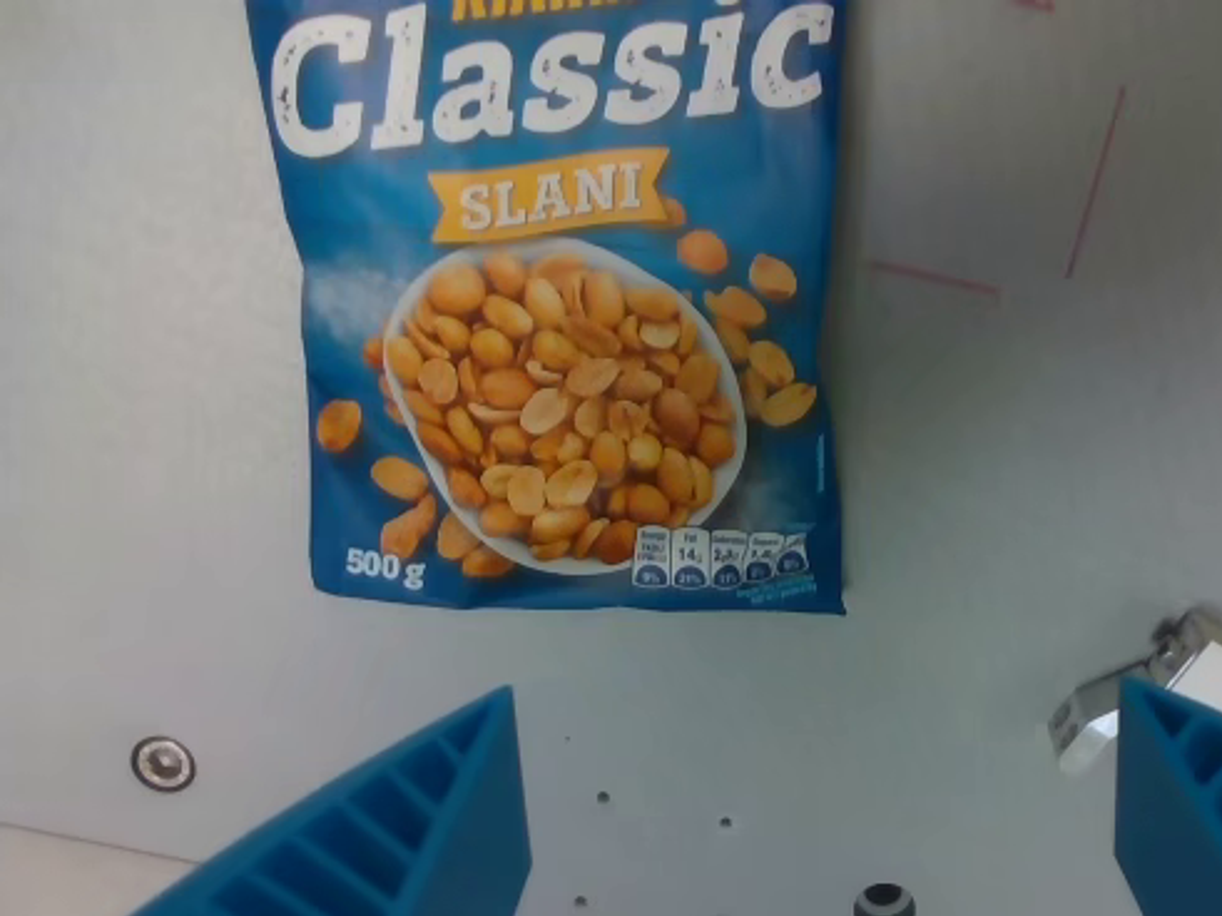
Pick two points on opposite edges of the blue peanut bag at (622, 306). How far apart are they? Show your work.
Actual span ~ 12.5 cm
Edges: (304, 306), (822, 306)
Apparent span = 822 - 304 = 518 px
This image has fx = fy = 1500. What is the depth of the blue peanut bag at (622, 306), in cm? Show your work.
Depth = focal length * actual span / apparent span = 1500 * 12.5 / 518 = 36.2 cm
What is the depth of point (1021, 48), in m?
0.356
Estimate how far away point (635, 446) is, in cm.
36.7
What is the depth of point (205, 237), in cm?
37.4
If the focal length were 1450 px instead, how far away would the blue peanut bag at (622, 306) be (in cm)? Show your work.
Depth = focal length * actual span / apparent span = 1450 * 12.5 / 518 = 35.0 cm
